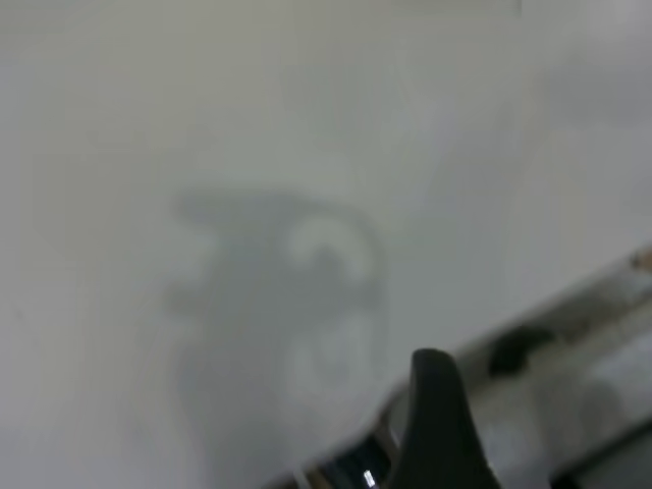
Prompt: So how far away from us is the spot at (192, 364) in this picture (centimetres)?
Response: 52.9 cm

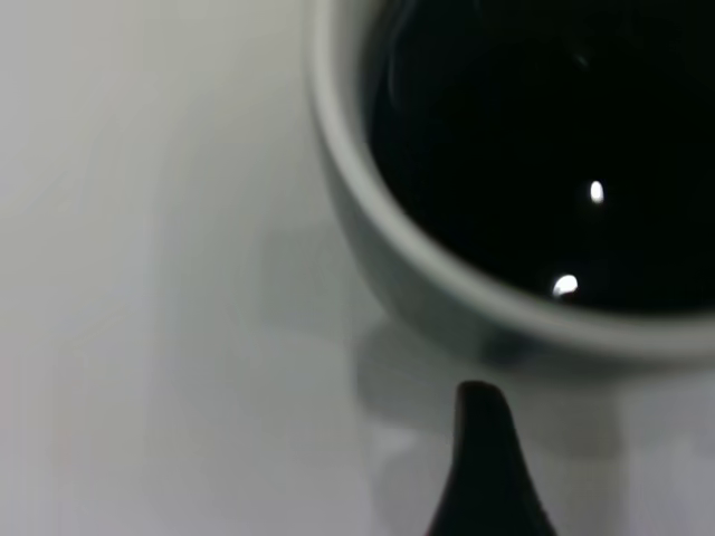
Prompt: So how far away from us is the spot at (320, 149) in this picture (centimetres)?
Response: 20.0 cm

